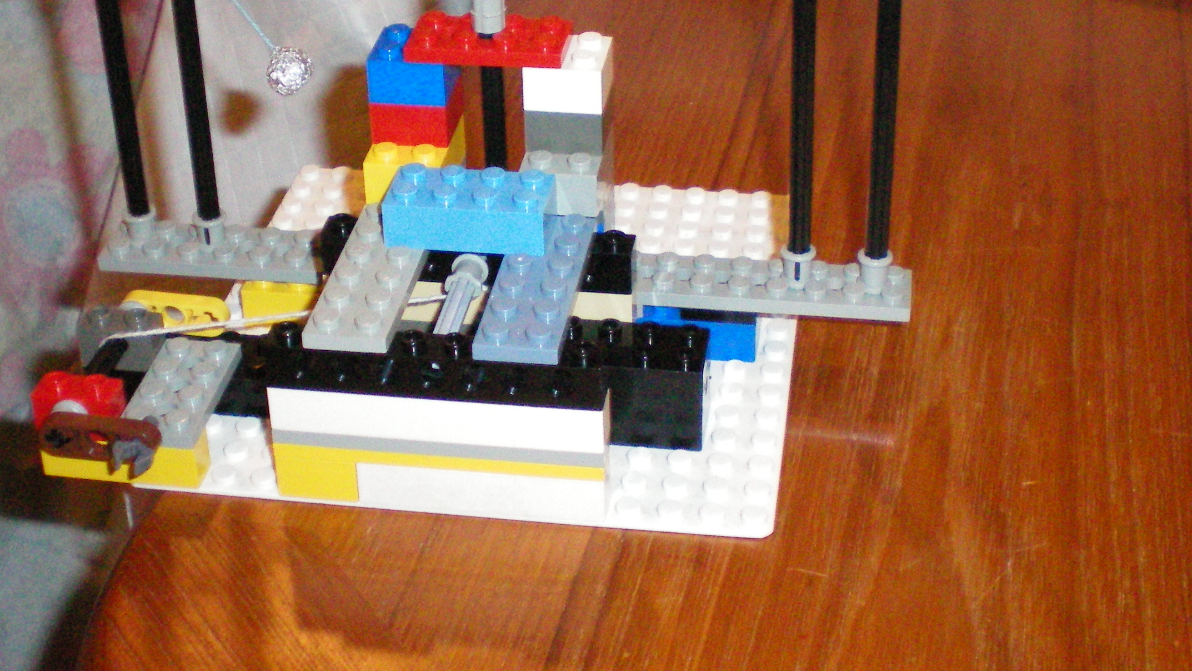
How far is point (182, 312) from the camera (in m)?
0.413
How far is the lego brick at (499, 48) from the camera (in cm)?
40.5
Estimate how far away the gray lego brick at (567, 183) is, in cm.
40.9
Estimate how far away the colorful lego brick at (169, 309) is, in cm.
41.5
